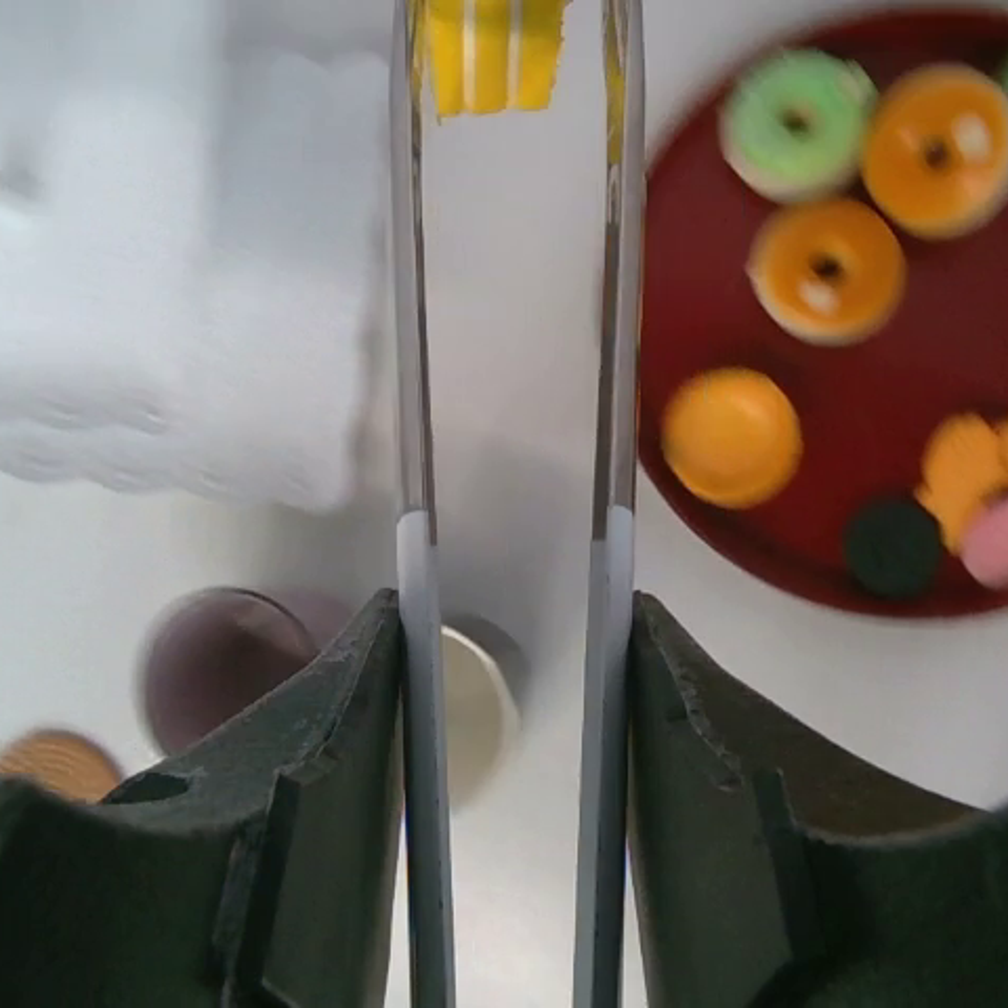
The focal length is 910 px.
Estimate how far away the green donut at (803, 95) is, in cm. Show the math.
Physical size ≈ 7.1 cm
Edge pixels: (722, 106), (862, 143)
Size in the image = sqrt((862 - 722)^2 + (143 - 106)^2) = 145 px
Distance = focal length * physical size / size in the image = 910 * 7.1 / 145 = 44.6 cm
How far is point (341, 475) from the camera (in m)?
0.49
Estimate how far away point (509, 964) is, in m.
0.47
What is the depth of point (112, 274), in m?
0.37
